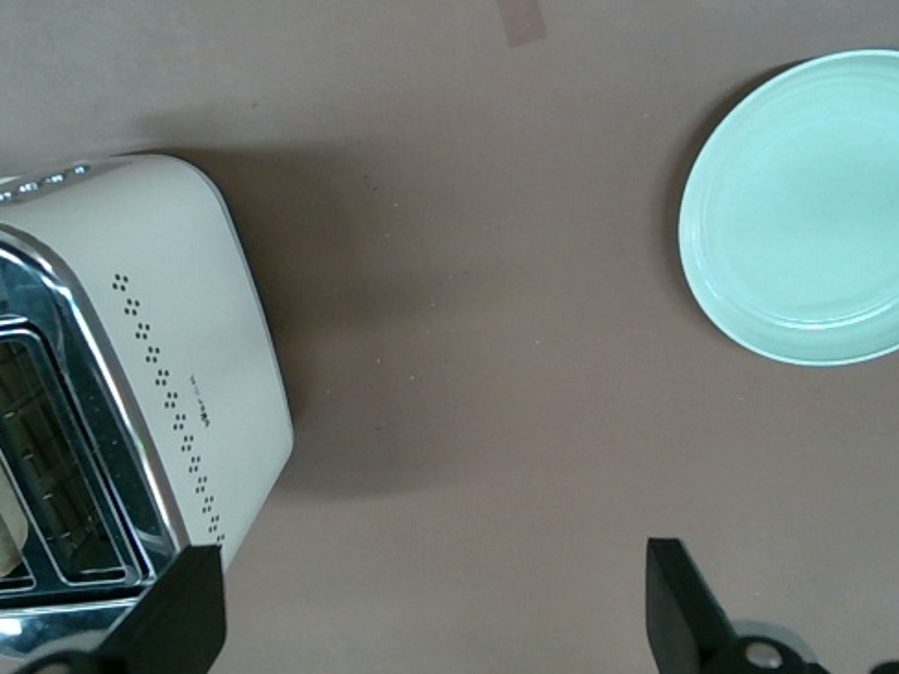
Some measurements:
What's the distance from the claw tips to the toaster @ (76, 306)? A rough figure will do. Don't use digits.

two hundred thirty-three millimetres

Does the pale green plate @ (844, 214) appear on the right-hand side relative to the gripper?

yes

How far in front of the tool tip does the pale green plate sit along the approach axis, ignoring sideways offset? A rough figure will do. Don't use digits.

two hundred ninety-four millimetres

